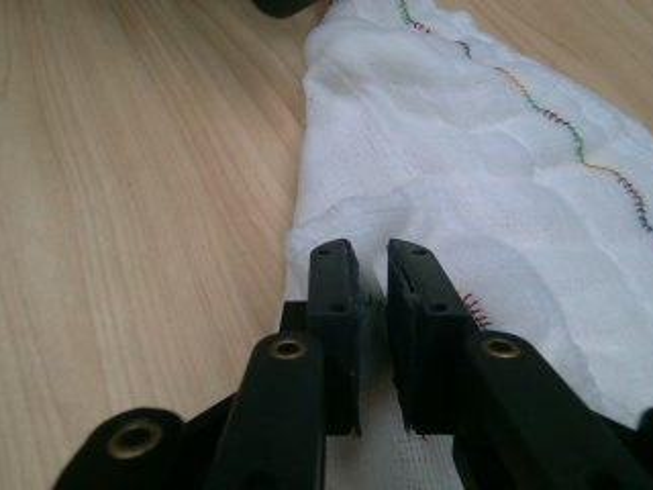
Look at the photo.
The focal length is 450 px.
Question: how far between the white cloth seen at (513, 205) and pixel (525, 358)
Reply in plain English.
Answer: Taking depth into account, the white cloth seen at (513, 205) and pixel (525, 358) are 84mm apart.

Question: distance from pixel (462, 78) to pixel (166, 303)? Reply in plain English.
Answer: Straight-line distance, pixel (462, 78) to pixel (166, 303): 131mm.

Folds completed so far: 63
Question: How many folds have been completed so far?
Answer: 63 folds

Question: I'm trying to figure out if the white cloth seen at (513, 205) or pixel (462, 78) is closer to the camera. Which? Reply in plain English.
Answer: Looking at the white cloth seen at (513, 205) and pixel (462, 78), what sits nearer the lens is the white cloth seen at (513, 205).

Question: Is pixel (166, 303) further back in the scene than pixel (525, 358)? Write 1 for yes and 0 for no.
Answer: 1

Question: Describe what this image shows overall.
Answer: A black two-fingered gripper reaches over a white, loosely woven cloth with wavy multicoloured stitching. The cloth lies on a light surface with a wood grain. A small part of a dark object shows at the top edge.

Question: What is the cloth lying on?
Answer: The cloth is lying on a light wood-grain surface.

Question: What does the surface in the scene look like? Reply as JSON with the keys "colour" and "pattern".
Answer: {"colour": "light brown", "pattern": "wood grain"}

